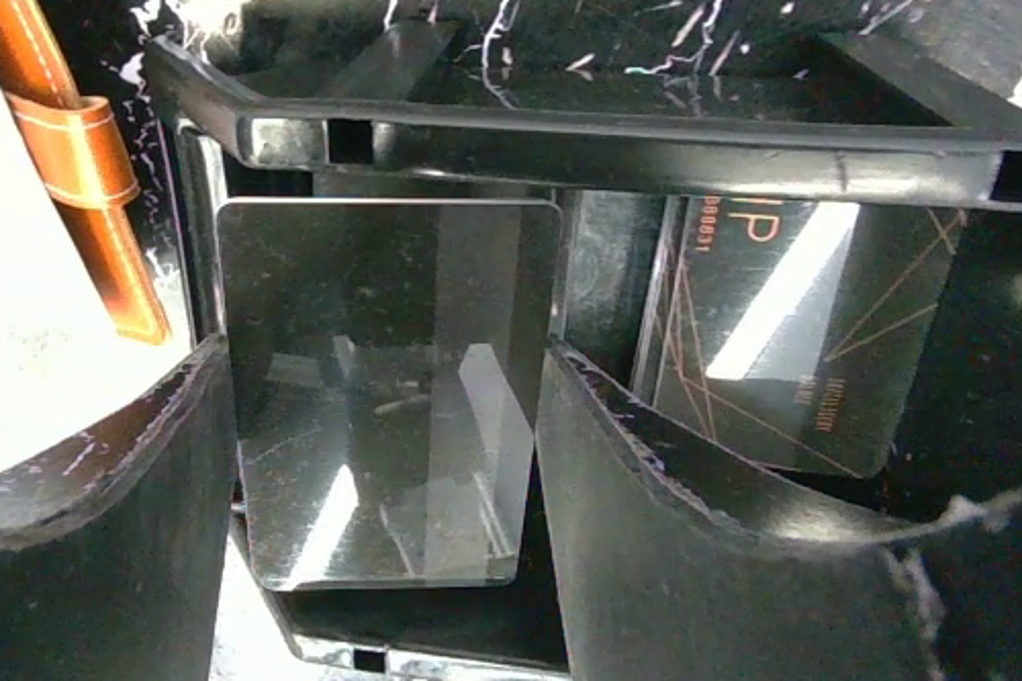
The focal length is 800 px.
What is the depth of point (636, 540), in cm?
8.4
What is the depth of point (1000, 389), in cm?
15.2
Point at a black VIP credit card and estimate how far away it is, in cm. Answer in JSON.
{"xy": [787, 328], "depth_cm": 17.8}
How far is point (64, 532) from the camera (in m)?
0.07
